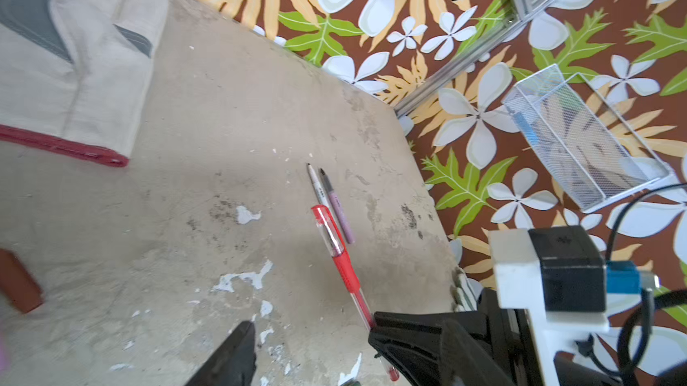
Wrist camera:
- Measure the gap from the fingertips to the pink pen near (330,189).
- Approximately 34.4 centimeters.
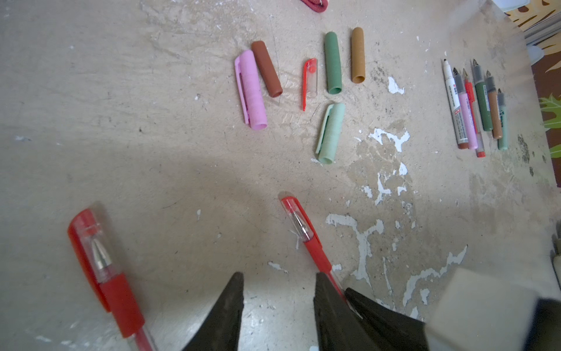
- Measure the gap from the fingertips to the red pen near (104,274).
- Approximately 9.0 centimeters.
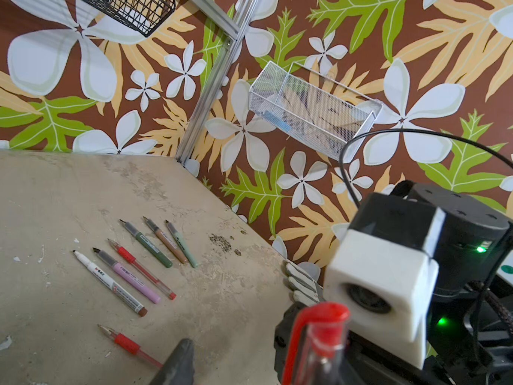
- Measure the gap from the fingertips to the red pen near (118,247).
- Approximately 36.6 centimeters.
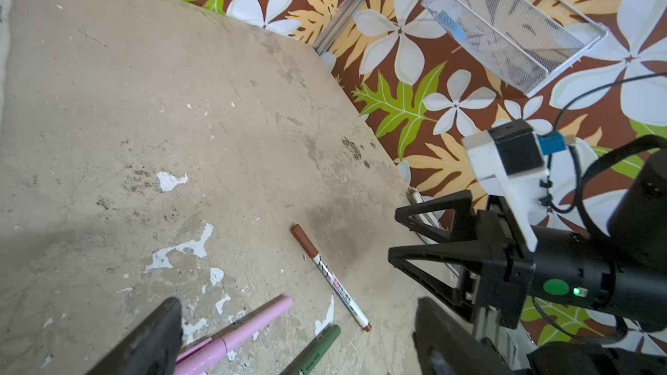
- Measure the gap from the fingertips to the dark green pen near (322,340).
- Approximately 21.1 centimeters.
